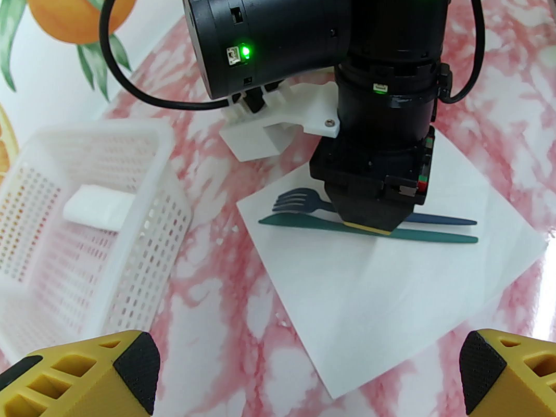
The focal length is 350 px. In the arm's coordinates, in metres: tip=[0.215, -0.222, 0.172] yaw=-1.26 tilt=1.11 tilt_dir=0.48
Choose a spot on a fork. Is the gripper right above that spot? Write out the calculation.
Fork: pixel (295, 201)
Spot straight below the gripper: (368, 372)
Offset right in the picture ≈ -0.047 m
Offset up in the picture ≈ 0.147 m
Picture right, in the arm's axes = (cos(yaw), sin(yaw)) = (cos(-1.26), sin(-1.26)) = (0.306, -0.952)
Picture up, in the arm's axes = (-sin(yaw), cos(yaw)) = (0.952, 0.306)
Move = offset right × picture right + offset up × picture up = -0.047 × (0.306, -0.952) + 0.147 × (0.952, 0.306) = (0.126, 0.090) m
Target = tip + move = (0.215, -0.222) + (0.126, 0.090) = (0.341, -0.132) m
Distance to move = √(0.126² + 0.090²) = 0.155 m
Lined up (within 0.02 m)? 0.155 ≥ 0.02, so no
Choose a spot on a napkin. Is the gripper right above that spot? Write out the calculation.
Napkin: pixel (399, 290)
Spot straight below the gripper: (368, 372)
Offset right in the picture ≈ 0.029 m
Offset up in the picture ≈ 0.060 m
Picture right, in the arm's axes = (cos(yaw), sin(yaw)) = (cos(-1.26), sin(-1.26)) = (0.306, -0.952)
Picture up, in the arm's axes = (-sin(yaw), cos(yaw)) = (0.952, 0.306)
Move = offset right × picture right + offset up × picture up = 0.029 × (0.306, -0.952) + 0.060 × (0.952, 0.306) = (0.066, -0.009) m
Target = tip + move = (0.215, -0.222) + (0.066, -0.009) = (0.281, -0.231) m
Distance to move = √(0.066² + (-0.009)²) = 0.067 m
Lined up (within 0.02 m)? 0.067 ≥ 0.02, so no
